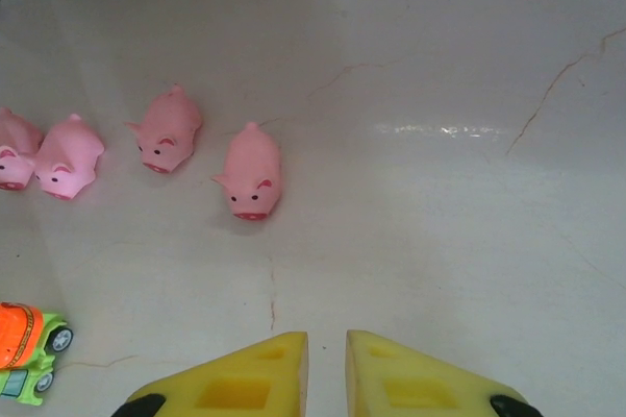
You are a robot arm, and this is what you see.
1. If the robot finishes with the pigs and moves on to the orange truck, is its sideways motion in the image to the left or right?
Left.
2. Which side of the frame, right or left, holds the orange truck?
Left.
